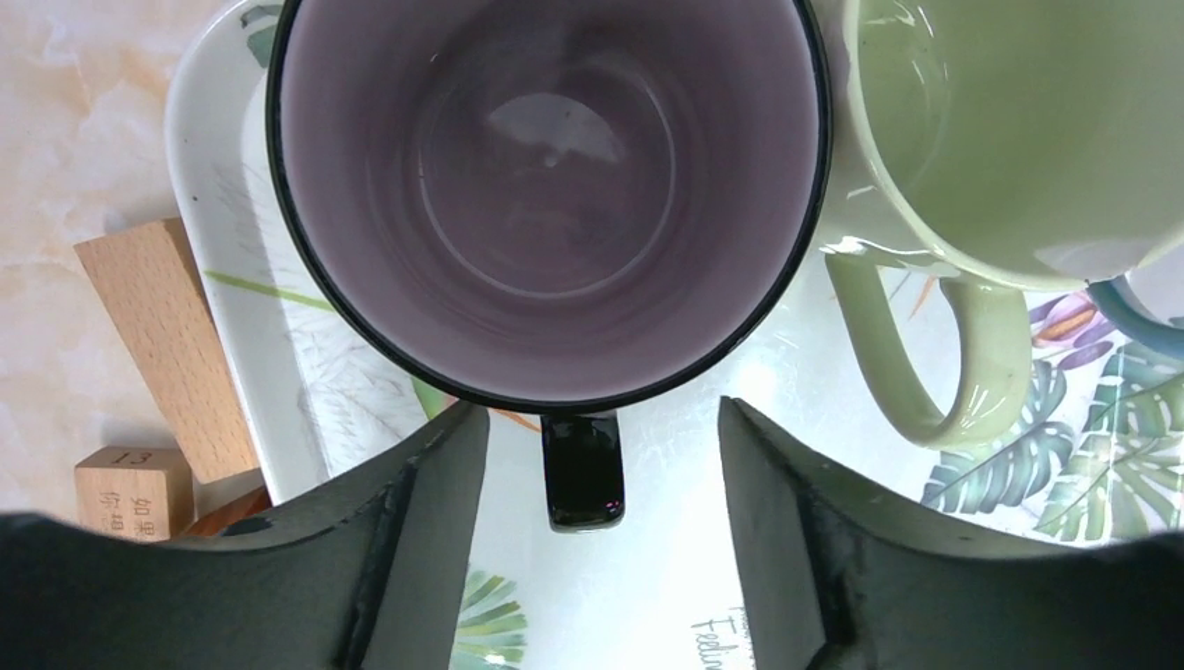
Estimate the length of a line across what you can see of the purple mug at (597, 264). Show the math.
Actual span ≈ 7.8 cm
Opposite edges: (307, 264), (797, 264)
Span in pixels = 797 − 307 = 490 px
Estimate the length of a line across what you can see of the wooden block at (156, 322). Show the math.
Actual span ≈ 7.5 cm
Opposite edges: (126, 230), (208, 481)
Span in pixels = √((208 − 126)² + (481 − 230)²) = 264 px
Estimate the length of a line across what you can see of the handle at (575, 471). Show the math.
Actual span ≈ 1.8 cm
Opposite edges: (544, 474), (622, 468)
Span in pixels = √((622 − 544)² + (474 − 468)²) = 78 px
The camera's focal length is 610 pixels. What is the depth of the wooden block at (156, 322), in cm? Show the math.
Distance = focal length × actual span ÷ span in pixels = 610 × 7.5 ÷ 264 = 17.3 cm
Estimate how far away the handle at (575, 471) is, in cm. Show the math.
Distance = focal length × actual span ÷ span in pixels = 610 × 1.8 ÷ 78 = 14.1 cm
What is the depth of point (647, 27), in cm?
12.9
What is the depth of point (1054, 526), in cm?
23.5
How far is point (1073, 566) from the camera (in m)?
0.042
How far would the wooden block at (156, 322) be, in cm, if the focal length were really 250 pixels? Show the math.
Distance = focal length × actual span ÷ span in pixels = 250 × 7.5 ÷ 264 = 7.1 cm
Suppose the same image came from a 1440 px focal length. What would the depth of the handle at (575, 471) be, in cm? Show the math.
Distance = focal length × actual span ÷ span in pixels = 1440 × 1.8 ÷ 78 = 33.2 cm
